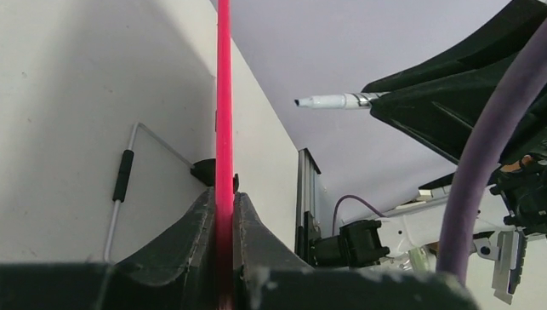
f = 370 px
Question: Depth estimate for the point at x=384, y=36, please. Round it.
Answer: 30 inches

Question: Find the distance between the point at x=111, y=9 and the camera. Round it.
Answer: 16 inches

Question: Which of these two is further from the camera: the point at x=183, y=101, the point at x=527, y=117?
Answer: the point at x=183, y=101

